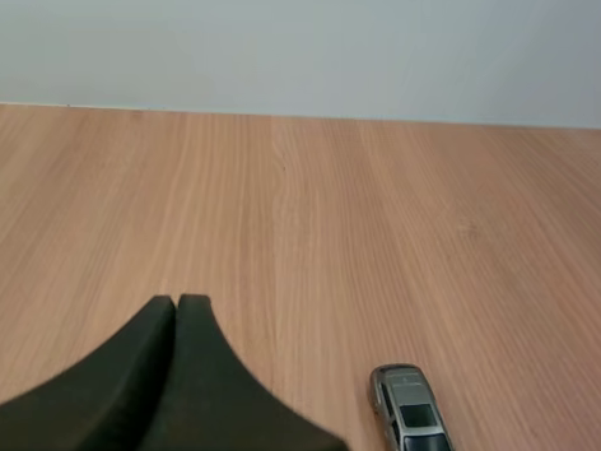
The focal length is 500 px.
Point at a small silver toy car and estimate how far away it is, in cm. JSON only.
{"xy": [410, 431], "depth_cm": 20.7}
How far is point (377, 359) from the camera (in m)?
0.259
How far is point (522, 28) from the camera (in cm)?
43.3
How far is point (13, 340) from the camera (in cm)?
26.3
